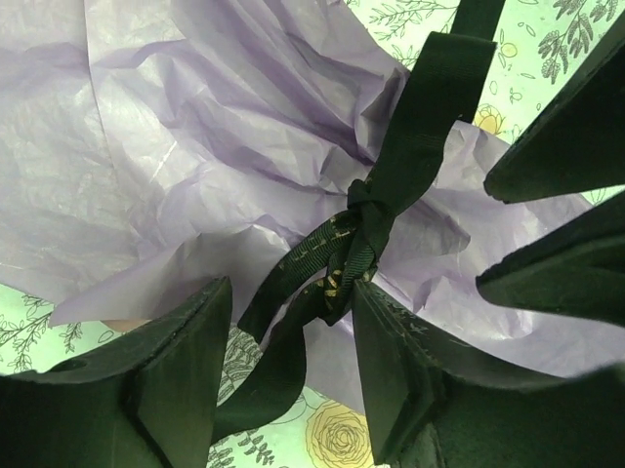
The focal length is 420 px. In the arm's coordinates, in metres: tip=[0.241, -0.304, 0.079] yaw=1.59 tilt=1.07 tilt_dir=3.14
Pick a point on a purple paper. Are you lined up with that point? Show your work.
Purple paper: pixel (128, 140)
Going straight down, the gripper lands at: (289, 291)
Offset right in the image: about -0.070 m
Offset up in the image: about 0.066 m
Image right, in the arm's axes = (cos(yaw), sin(yaw)) = (cos(1.59), sin(1.59)) = (-0.019, 1.000)
Image up, in the arm's axes = (-sin(yaw), cos(yaw)) = (-1.000, -0.019)
Move = offset right * image right + offset up * image up = -0.070 * (-0.019, 1.000) + 0.066 * (-1.000, -0.019) = (-0.065, -0.071) m
New position = tip + move = (0.241, -0.304) + (-0.065, -0.071) = (0.176, -0.375) m
Length of the move = sqrt((-0.065)^2 + (-0.071)^2) = 0.096 m
Lined up (within 0.02 m)? 0.096 >= 0.02, so no
